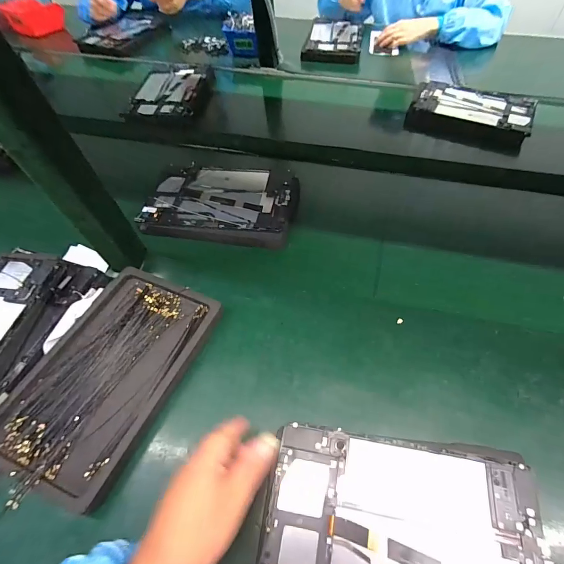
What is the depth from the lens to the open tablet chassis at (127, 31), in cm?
96.8
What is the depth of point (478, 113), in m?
0.713
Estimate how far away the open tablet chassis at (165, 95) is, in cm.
76.4
